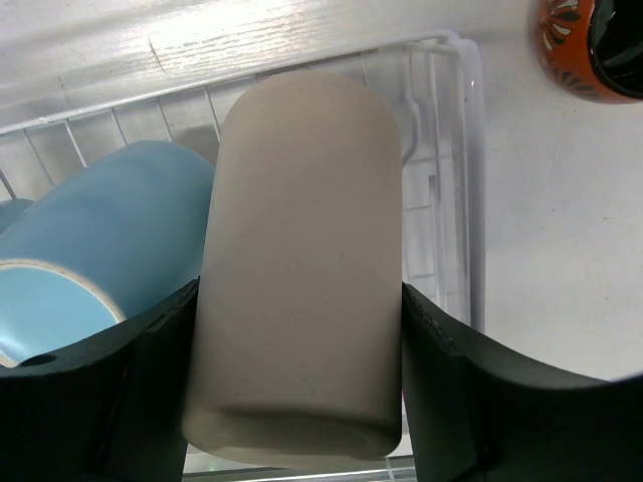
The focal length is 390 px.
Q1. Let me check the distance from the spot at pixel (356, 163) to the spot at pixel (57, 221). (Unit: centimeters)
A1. approx. 10.8 cm

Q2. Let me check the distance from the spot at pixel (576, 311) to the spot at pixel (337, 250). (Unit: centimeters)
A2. approx. 27.2 cm

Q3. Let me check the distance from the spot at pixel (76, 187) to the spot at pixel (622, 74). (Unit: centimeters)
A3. approx. 26.7 cm

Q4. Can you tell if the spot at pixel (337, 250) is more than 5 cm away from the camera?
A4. yes

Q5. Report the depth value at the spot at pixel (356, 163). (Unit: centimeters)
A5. approx. 12.3 cm

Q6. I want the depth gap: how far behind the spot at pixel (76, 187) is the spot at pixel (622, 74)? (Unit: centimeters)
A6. approx. 4.1 cm

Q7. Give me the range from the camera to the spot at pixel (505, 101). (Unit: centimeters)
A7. approx. 23.2 cm

